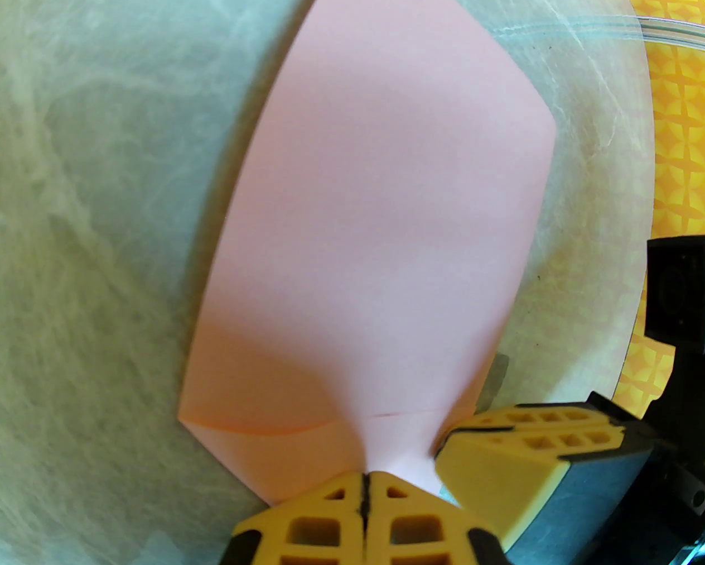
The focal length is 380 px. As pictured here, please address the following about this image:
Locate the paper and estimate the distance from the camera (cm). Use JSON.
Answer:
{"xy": [377, 219], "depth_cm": 7.2}

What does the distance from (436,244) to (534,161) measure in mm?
56

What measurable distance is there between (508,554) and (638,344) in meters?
0.578

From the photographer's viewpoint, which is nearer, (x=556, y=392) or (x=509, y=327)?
(x=509, y=327)

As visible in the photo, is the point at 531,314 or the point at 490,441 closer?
the point at 490,441

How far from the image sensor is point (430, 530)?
6.6 centimetres

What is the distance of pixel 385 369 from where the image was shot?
84 mm

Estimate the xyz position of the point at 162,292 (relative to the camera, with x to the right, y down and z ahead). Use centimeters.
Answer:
(-2.8, 0.1, 5.0)

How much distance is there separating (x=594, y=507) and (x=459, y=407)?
0.195ft

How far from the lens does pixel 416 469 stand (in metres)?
0.106

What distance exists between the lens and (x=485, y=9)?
0.080 metres

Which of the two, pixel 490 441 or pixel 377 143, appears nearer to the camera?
pixel 377 143

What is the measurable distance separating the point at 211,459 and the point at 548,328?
0.145 m

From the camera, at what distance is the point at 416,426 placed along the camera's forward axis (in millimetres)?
99

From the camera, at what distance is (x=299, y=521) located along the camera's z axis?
0.215ft

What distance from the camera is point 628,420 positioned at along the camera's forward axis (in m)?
0.112

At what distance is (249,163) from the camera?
54 mm

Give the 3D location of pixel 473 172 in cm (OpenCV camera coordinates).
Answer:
(3.0, -2.8, 8.8)
